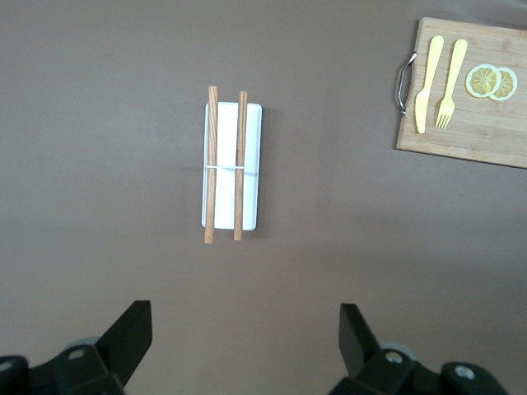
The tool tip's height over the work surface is 46 cm.
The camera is 62 cm above the work surface.
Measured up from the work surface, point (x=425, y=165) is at 0 cm.
